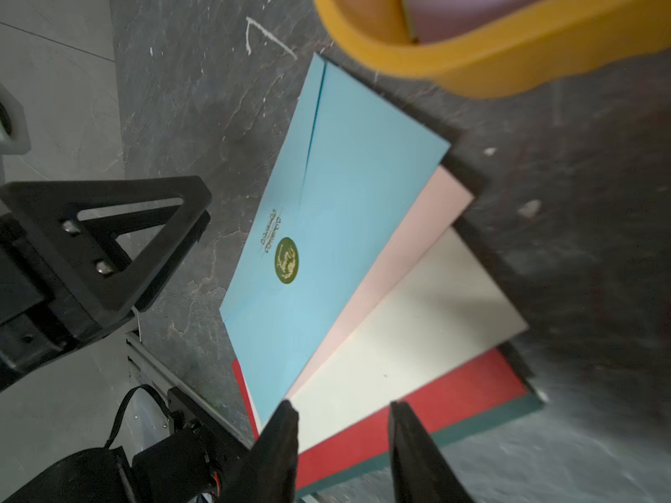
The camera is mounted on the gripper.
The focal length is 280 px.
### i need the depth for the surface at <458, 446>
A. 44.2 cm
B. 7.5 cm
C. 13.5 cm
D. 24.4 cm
C

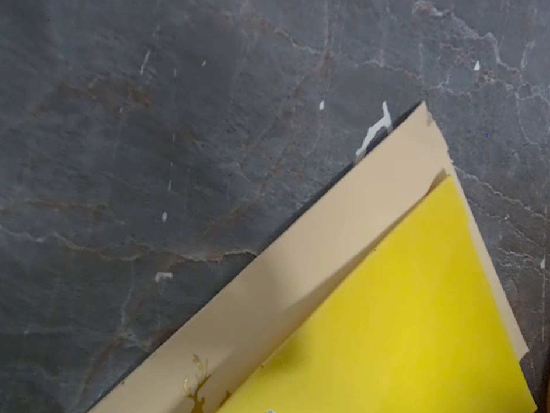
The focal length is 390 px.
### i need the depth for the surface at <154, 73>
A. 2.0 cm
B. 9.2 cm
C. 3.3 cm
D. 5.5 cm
B

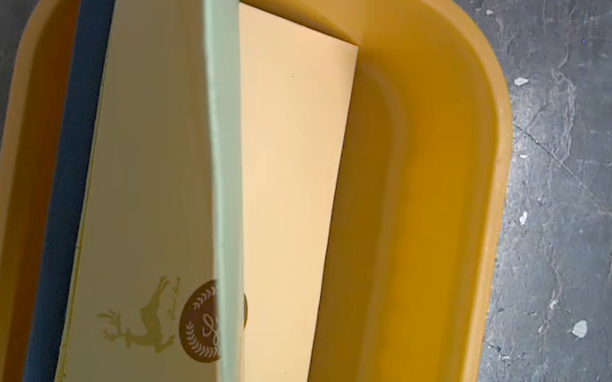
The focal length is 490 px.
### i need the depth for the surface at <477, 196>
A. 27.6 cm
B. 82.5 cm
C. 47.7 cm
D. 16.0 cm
D

